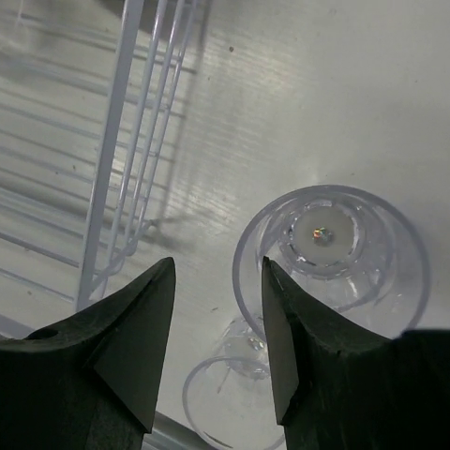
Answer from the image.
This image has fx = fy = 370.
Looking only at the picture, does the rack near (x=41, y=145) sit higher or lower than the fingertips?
higher

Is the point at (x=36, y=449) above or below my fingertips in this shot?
below

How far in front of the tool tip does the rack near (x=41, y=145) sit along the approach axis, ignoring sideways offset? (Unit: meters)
0.141

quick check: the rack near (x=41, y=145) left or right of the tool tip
left

